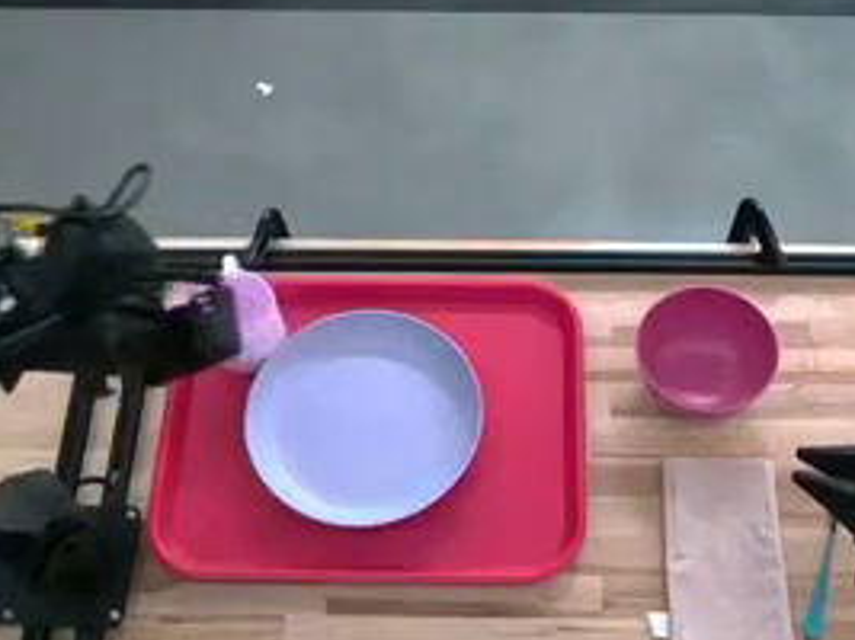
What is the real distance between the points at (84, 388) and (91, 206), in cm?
20.0
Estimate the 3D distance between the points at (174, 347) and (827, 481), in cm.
56.0
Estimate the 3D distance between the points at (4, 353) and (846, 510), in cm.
67.2
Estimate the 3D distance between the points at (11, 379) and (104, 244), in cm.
13.2
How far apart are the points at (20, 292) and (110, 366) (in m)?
0.096
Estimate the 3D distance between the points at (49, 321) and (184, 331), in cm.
13.0
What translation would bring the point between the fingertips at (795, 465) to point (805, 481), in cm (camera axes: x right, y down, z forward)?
0.3, 1.3, -1.8
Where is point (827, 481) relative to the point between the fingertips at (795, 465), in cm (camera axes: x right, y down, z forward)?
1.9, 1.2, -2.9
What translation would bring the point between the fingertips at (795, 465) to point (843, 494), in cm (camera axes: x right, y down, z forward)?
2.9, 2.3, -4.2
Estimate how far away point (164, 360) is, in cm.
82.8
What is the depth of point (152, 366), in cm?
82.6
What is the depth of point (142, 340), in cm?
80.7
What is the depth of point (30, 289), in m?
0.718
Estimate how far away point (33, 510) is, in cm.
89.2
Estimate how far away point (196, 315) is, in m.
0.806
